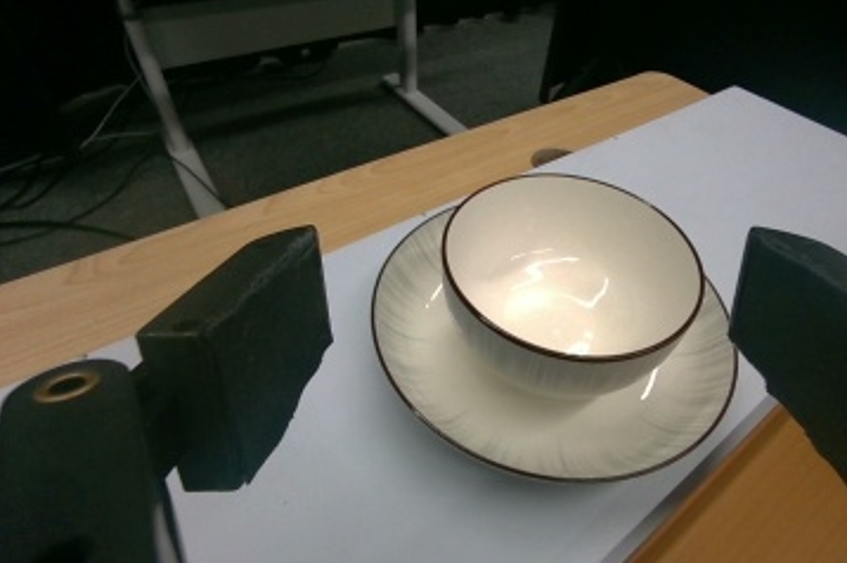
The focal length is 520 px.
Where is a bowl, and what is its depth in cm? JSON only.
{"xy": [571, 266], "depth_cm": 30.5}
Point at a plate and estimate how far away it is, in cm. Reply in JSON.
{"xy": [613, 436], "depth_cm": 23.5}
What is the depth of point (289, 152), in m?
1.537
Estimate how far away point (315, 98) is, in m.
1.789
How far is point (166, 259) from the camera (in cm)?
32.4
